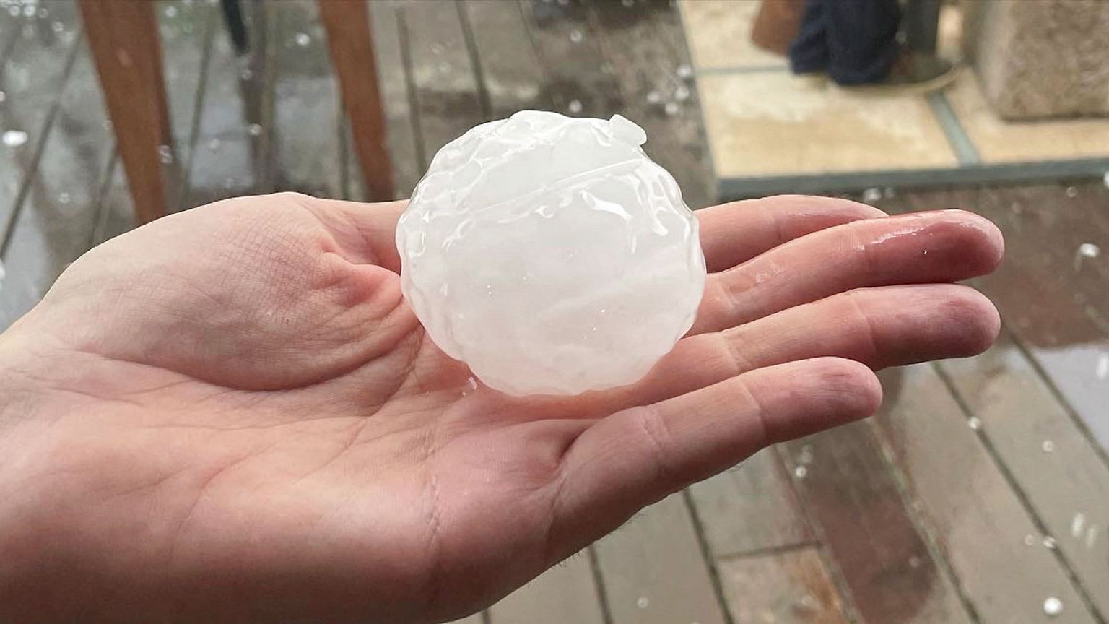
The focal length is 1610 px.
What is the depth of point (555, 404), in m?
0.322
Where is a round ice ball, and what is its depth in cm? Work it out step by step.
Pixel: (550, 253)
Edges: (409, 206), (699, 302)
Apparent span = √((699 - 409)² + (302 - 206)²) = 305 px
Physical span ≈ 6.0 cm
Distance from the camera = focal length × physical span / apparent span = 1610 × 6.0 / 305 = 31.7 cm
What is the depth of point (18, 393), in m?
0.304
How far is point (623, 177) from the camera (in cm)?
32.0
